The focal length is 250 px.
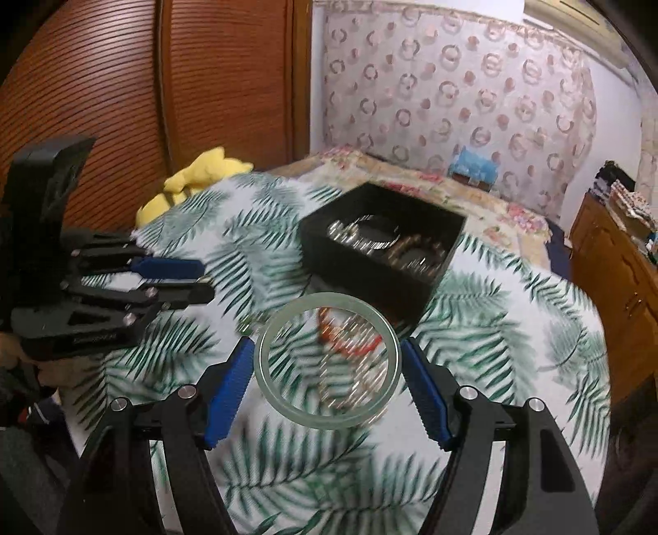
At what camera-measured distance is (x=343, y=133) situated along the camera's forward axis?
80.93 inches

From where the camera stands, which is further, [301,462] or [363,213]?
[363,213]

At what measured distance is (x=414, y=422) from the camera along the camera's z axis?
0.149 metres

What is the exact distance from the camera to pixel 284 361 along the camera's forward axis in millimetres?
186

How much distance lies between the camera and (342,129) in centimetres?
203.6

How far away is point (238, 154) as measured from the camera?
104.1 centimetres

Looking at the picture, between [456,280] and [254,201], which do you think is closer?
[456,280]

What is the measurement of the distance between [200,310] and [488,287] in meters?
0.302

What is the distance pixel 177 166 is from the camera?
0.795 m

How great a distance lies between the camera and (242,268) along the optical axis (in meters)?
0.263

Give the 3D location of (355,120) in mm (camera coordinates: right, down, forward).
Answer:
(240, -1384, 1914)

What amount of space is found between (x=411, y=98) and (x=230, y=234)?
1.999m

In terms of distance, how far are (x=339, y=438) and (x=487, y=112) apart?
213.2 centimetres

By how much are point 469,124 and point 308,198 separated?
186.4cm

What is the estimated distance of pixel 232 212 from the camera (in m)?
0.353

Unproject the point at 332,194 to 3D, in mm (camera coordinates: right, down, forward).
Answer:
(7, -131, 387)

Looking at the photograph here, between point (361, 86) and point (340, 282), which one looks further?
point (361, 86)
